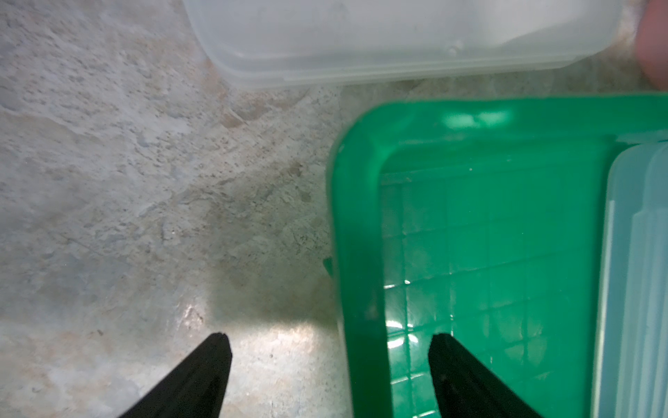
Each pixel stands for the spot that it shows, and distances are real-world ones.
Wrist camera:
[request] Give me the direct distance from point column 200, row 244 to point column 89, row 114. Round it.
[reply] The direct distance between point column 200, row 244 and point column 89, row 114 works out to 7 centimeters.
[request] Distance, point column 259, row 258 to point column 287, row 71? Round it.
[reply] The 3D distance between point column 259, row 258 and point column 287, row 71 comes to 8 centimeters.
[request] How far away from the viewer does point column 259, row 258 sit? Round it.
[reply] The camera is separated from point column 259, row 258 by 11 centimeters.
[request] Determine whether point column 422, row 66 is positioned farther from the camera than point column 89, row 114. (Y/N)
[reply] Y
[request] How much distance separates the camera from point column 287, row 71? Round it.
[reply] From where the picture was taken, point column 287, row 71 is about 11 centimeters away.
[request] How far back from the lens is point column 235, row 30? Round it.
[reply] From the lens, point column 235, row 30 is about 10 centimeters away.
